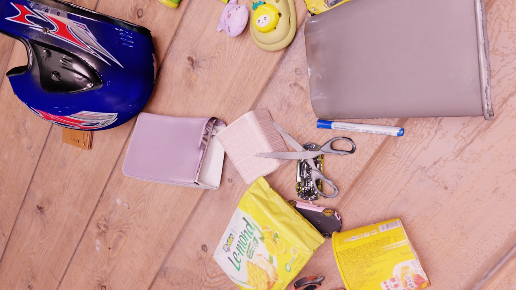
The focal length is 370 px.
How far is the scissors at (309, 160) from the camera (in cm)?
63.5
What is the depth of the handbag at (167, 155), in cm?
76.5
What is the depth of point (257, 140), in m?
0.643
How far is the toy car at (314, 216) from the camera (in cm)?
67.6
